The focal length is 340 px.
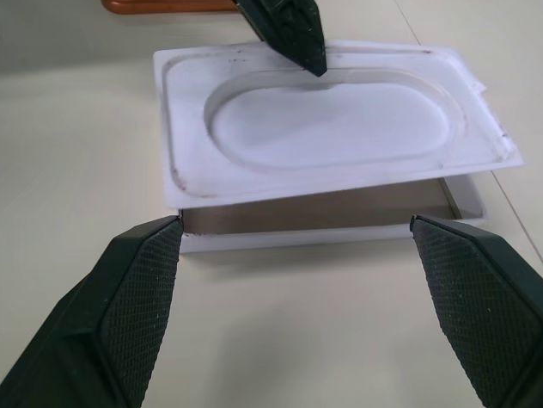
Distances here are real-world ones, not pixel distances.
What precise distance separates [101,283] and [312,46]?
158 mm

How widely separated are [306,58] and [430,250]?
0.12 metres

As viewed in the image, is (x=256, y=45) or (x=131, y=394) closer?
(x=131, y=394)

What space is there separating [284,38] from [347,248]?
11.5 centimetres

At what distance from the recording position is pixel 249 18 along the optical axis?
0.550ft

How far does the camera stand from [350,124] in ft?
0.59

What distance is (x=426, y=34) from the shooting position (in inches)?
13.34

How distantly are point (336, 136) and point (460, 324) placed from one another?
0.383 ft

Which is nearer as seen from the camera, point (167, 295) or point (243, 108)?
point (167, 295)

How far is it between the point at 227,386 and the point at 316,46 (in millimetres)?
166

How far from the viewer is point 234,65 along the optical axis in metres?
0.18

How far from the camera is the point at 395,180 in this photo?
0.16 metres

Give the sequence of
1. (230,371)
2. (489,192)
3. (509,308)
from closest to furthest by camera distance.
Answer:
(509,308), (230,371), (489,192)

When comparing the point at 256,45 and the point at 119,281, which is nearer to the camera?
the point at 119,281

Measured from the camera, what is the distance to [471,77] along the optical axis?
0.677 ft

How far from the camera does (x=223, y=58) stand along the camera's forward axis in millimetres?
178

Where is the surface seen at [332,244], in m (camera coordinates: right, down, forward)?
(0.034, 0.023, 0.189)

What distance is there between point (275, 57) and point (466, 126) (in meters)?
0.11

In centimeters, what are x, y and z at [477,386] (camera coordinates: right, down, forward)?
(4.3, 3.8, 7.1)

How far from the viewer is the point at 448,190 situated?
22.5 centimetres

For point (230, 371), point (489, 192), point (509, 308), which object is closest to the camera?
point (509, 308)

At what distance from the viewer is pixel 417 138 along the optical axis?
18.4 cm

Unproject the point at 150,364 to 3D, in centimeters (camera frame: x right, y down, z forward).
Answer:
(-2.6, 3.5, 7.3)
